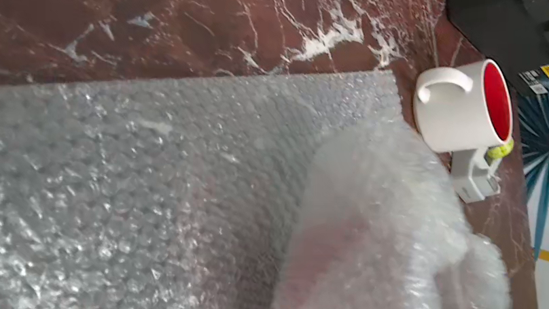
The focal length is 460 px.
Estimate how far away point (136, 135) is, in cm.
24.3
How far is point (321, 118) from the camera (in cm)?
37.0
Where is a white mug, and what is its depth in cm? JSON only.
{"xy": [463, 99], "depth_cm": 45.9}
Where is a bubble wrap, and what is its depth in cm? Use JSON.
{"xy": [51, 220], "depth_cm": 20.3}
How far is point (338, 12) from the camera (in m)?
0.417
